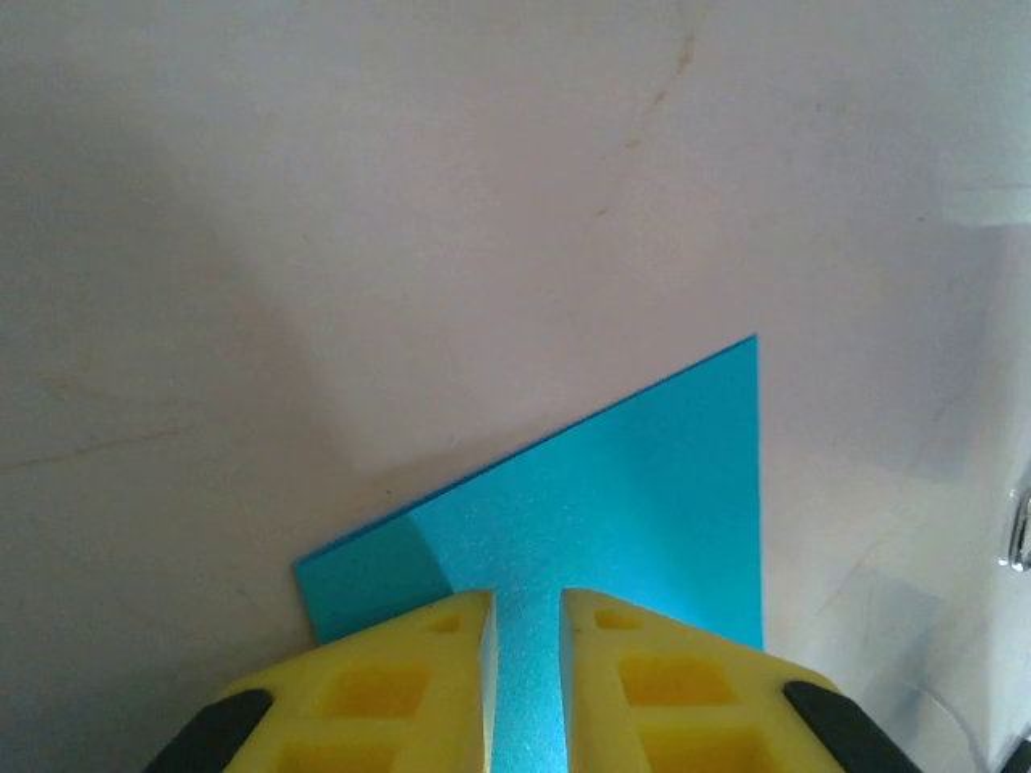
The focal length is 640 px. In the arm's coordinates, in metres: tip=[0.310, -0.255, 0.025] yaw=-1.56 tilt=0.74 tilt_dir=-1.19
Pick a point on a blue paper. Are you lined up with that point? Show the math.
Blue paper: at (632, 506)
Spot straight below the gripper: (502, 605)
Gap right in the image ≈ 0.028 m
Gap up in the image ≈ 0.009 m
Image right, in the arm's axes = (cos(yaw), sin(yaw)) = (cos(-1.56), sin(-1.56)) = (0.011, -1.000)
Image up, in the arm's axes = (-sin(yaw), cos(yaw)) = (1.000, 0.011)
Move = gap right × image right + gap up × image up = 0.028 × (0.011, -1.000) + 0.009 × (1.000, 0.011) = (0.009, -0.028) m
New position = tip + move = (0.310, -0.255) + (0.009, -0.028) = (0.319, -0.283) m
Distance to move = √(0.009² + (-0.028)²) = 0.029 m
Lined up (within 0.02 m)? 0.029 ≥ 0.02, so no
